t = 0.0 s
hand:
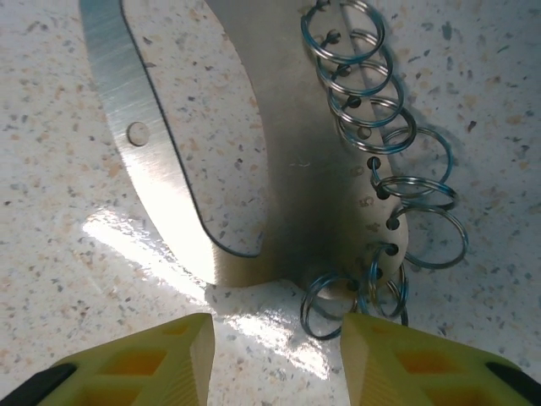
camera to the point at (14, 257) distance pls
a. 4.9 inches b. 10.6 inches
a
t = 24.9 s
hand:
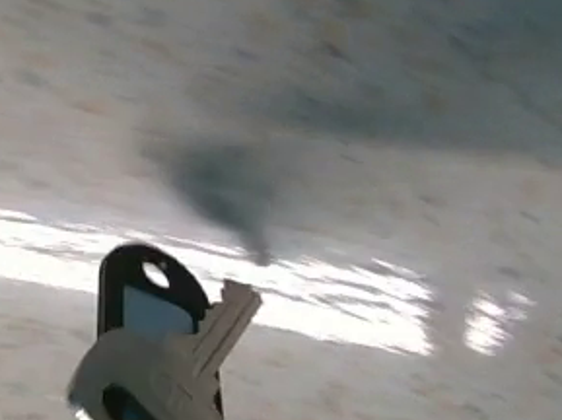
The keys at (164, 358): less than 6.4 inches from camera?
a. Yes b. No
a
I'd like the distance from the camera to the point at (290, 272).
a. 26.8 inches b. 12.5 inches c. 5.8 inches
c
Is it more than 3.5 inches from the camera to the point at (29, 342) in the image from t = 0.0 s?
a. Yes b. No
a
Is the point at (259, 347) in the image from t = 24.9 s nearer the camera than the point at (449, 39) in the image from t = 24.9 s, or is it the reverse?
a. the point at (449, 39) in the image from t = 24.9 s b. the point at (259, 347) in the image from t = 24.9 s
a
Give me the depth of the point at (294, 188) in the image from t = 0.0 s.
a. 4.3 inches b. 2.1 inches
a
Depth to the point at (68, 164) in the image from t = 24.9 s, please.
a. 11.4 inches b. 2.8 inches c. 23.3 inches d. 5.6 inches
d
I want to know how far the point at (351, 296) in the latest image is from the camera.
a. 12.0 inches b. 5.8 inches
b
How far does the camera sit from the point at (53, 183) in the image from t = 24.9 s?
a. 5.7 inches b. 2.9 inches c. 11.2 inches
a
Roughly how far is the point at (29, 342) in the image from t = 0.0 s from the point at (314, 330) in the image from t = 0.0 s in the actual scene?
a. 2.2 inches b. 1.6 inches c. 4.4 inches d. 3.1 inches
c
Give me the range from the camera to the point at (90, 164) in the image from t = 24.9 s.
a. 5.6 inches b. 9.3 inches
a
